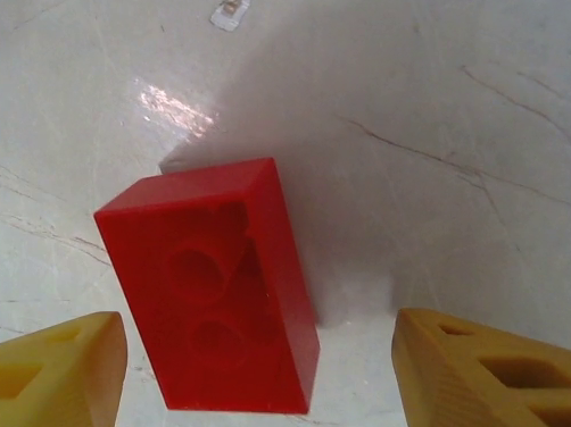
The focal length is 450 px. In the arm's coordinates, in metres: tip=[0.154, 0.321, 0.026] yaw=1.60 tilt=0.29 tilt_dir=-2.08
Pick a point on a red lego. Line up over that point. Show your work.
Red lego: pixel (216, 279)
Where the gripper would land: (257, 335)
Gap right in the picture ≈ -0.007 m
Gap up in the picture ≈ 0.016 m
Picture right, in the arm's axes = (cos(yaw), sin(yaw)) = (cos(1.60), sin(1.60)) = (-0.029, 1.000)
Picture up, in the arm's axes = (-sin(yaw), cos(yaw)) = (-1.000, -0.029)
Move = gap right × picture right + gap up × picture up = -0.007 × (-0.029, 1.000) + 0.016 × (-1.000, -0.029) = (-0.016, -0.007) m
New position = tip + move = (0.154, 0.321) + (-0.016, -0.007) = (0.138, 0.314) m
Distance to move = √((-0.016)² + (-0.007)²) = 0.017 m
Lined up before moving (within 0.02 m)? 0.017 < 0.02, so yes
